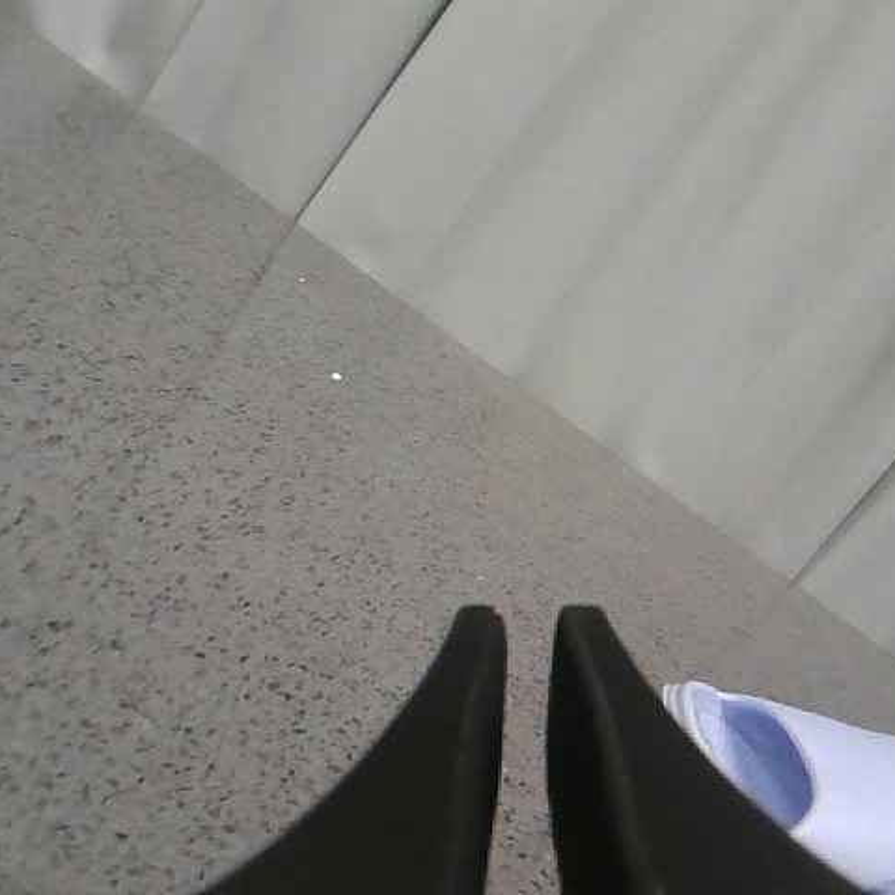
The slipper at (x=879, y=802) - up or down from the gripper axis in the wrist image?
down
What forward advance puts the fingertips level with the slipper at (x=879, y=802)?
15.3 centimeters
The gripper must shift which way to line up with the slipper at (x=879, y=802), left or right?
right
